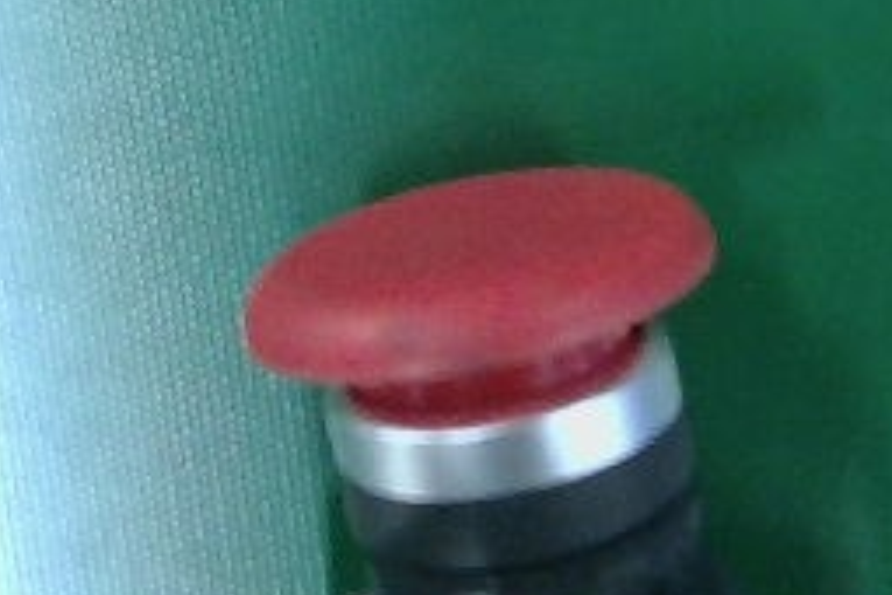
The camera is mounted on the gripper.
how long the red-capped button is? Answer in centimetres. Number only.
3.8

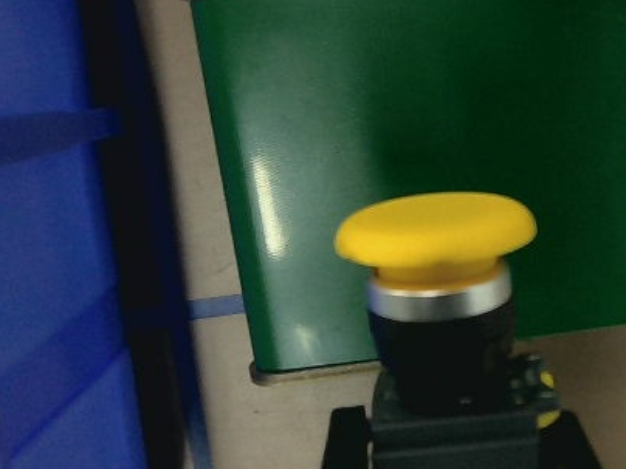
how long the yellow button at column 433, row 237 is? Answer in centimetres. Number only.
4.2

